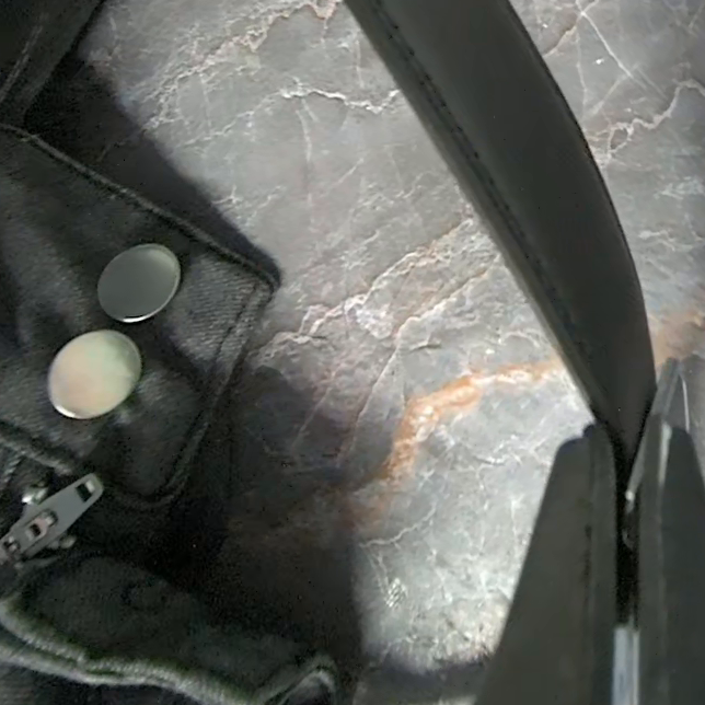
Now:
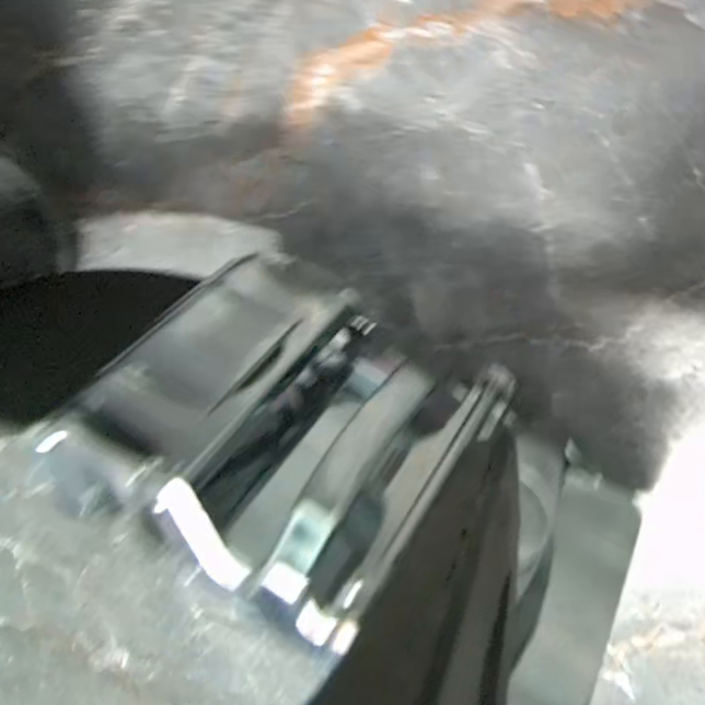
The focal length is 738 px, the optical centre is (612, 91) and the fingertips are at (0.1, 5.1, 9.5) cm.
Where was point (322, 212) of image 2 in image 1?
[422, 538]
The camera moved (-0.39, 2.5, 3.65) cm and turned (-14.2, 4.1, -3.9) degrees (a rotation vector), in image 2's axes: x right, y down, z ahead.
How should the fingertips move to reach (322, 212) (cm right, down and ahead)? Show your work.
Same point in image 1: (422, 538)
Lens distortion: small, but non-square pixels can throw off triangulation
Depth ≈ 14.1 cm
Right of the camera = (x - centre x) · depth / focal length = (322 - 612) · 14.1 / 738 = -5.5 cm
Down from the camera = (y - centre y) · depth / focal length = (212 - 91) · 14.1 / 738 = 2.3 cm
Offset = (right, down, depth) - fingertips = (-5.5, 2.3, 14.1) - (0.1, 5.1, 9.5) = (-5.6, -2.8, 4.6) cm
If I closed now, would that point be between the fingertips? no
